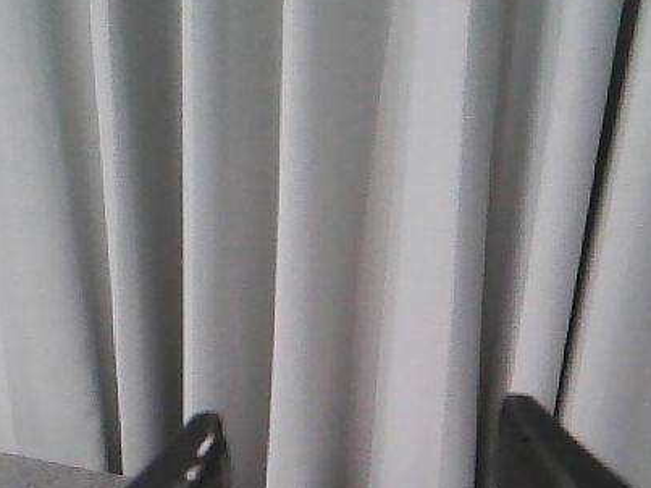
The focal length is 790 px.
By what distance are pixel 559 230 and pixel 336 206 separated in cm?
18.6

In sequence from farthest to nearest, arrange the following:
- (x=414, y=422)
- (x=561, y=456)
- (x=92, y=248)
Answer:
1. (x=92, y=248)
2. (x=414, y=422)
3. (x=561, y=456)

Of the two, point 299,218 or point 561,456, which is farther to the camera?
point 299,218

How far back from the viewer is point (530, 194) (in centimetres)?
61.1

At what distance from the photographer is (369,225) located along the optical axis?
677mm

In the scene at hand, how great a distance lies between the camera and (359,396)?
71.2cm

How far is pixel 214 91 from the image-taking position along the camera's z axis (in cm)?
68.6

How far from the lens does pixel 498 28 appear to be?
1.944 feet

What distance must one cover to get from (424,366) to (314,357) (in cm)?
10.1

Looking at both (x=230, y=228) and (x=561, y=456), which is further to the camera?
(x=230, y=228)

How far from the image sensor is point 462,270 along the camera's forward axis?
0.62 m

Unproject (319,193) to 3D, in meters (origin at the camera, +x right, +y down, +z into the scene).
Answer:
(-0.005, -0.042, 0.662)

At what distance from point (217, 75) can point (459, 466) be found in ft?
1.27

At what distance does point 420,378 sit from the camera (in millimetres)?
654

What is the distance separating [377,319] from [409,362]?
49 millimetres

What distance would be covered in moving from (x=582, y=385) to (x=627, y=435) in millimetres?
54

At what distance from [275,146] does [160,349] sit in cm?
22.6

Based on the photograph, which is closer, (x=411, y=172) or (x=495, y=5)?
(x=495, y=5)

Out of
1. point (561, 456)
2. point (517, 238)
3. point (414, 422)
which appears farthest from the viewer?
point (414, 422)

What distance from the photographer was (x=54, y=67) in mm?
733

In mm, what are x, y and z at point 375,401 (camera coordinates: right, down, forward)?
(44, 139, 699)

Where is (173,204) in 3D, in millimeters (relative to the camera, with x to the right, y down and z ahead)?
(-141, -37, 746)

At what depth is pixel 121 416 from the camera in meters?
0.76
